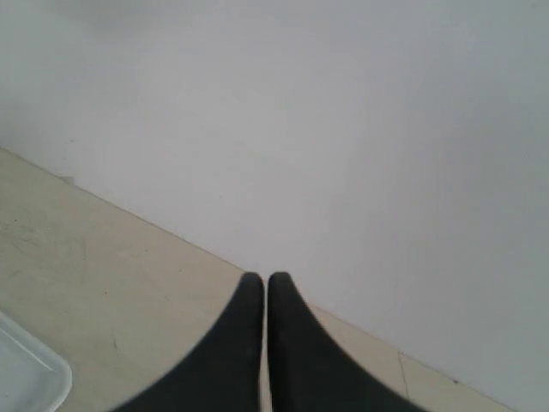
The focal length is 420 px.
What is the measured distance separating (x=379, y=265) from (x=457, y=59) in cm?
30.0

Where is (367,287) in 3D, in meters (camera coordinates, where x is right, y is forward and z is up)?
(0.143, 0.644, -0.150)

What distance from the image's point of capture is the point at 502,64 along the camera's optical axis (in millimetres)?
480

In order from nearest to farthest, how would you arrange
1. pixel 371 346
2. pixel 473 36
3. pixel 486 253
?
pixel 473 36 < pixel 486 253 < pixel 371 346

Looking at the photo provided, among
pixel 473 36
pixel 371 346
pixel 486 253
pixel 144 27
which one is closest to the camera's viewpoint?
pixel 473 36

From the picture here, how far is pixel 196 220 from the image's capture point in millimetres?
640

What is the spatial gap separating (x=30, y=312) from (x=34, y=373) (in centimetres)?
7.2

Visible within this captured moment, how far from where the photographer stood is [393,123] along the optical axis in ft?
1.742

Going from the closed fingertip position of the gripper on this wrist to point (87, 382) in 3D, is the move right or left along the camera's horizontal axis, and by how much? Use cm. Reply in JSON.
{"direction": "left", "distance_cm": 17.9}

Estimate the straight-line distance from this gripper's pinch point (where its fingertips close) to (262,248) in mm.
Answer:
527

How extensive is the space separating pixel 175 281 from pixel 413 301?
0.354 m

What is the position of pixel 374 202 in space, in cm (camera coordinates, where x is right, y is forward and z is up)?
(13.9, 58.2, -1.9)

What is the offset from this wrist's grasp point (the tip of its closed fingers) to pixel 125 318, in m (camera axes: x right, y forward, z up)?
(-0.170, 0.371, -0.118)

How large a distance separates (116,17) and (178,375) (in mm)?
555

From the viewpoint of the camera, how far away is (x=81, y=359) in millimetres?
428

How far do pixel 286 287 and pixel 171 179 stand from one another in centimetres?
53.6

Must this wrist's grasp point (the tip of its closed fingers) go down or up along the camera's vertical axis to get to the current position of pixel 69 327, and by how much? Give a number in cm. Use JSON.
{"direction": "down", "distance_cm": 11.4}

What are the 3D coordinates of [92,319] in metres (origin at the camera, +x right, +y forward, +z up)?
(-0.200, 0.470, -0.145)

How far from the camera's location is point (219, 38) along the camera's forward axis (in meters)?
0.525

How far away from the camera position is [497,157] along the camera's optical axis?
0.527 m

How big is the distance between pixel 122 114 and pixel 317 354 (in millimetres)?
570

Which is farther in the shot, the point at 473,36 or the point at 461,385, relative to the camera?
the point at 461,385

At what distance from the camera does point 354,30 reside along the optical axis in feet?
1.618

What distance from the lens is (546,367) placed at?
655mm

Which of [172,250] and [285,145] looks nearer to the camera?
[285,145]

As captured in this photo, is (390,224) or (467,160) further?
(390,224)

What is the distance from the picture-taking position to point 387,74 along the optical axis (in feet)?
1.663
